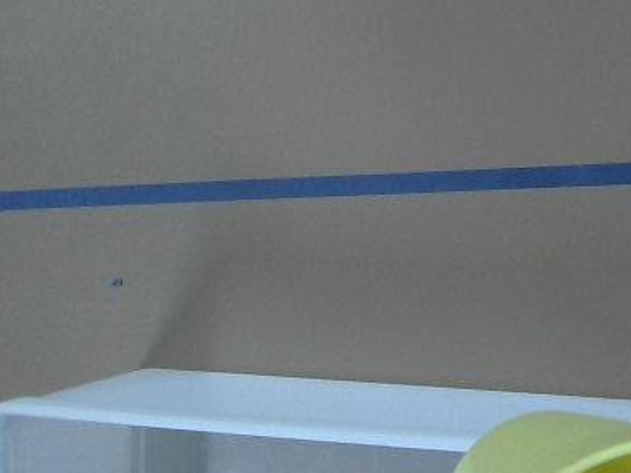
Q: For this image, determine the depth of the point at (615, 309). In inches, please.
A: 13.5
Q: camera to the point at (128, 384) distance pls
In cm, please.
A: 35.2
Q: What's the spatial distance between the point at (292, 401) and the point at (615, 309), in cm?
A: 14.9
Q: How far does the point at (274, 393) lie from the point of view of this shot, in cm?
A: 34.2
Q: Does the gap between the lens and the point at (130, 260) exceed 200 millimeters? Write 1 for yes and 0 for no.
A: 1
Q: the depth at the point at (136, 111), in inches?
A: 15.7
